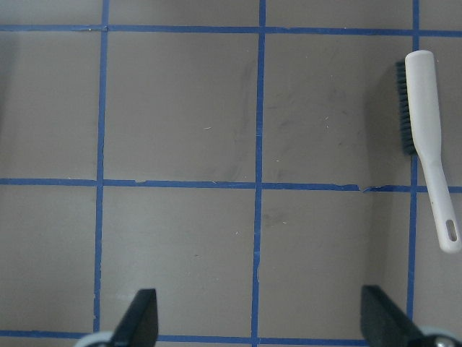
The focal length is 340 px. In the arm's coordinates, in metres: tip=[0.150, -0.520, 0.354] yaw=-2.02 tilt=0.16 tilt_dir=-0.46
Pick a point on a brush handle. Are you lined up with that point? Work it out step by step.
Brush handle: at (446, 223)
Spot straight below the gripper: (242, 226)
Error right in the picture: about 0.262 m
Error up in the picture: about 0.005 m
Picture right, in the arm's axes = (cos(yaw), sin(yaw)) = (cos(-2.02), sin(-2.02)) = (-0.434, -0.901)
Picture up, in the arm's axes = (-sin(yaw), cos(yaw)) = (0.901, -0.434)
Move = error right * picture right + error up * picture up = 0.262 * (-0.434, -0.901) + 0.005 * (0.901, -0.434) = (-0.109, -0.238) m
Target = tip + move = (0.150, -0.520) + (-0.109, -0.238) = (0.041, -0.758) m
Length of the move = sqrt((-0.109)^2 + (-0.238)^2) = 0.262 m
Lined up (within 0.02 m)? 0.262 >= 0.02, so no
